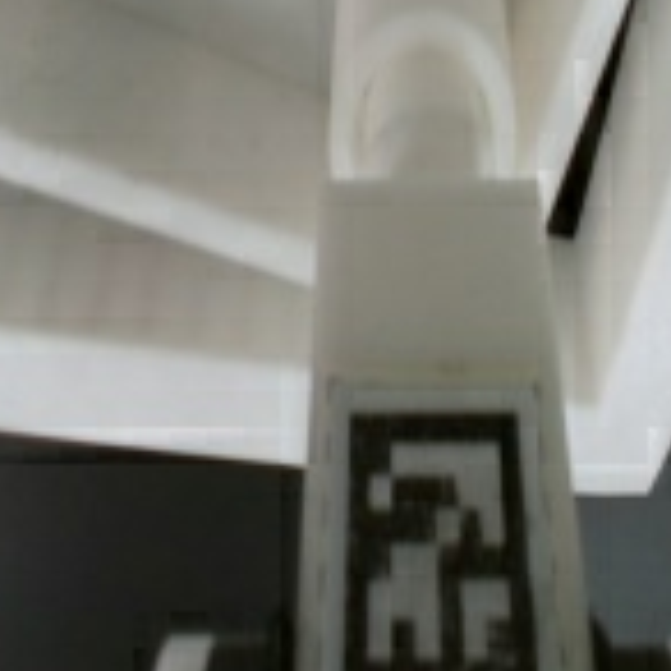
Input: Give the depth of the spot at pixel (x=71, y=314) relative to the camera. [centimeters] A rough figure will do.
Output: Its depth is about 16 cm.
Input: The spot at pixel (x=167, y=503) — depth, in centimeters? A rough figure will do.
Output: Its depth is about 23 cm.
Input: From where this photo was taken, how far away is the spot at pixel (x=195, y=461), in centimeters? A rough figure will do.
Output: It's 22 cm away.
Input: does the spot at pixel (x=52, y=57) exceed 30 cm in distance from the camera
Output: no
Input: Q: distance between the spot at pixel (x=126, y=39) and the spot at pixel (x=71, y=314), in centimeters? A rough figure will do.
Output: Straight line: 3 cm.
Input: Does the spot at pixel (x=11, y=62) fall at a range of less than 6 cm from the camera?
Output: no
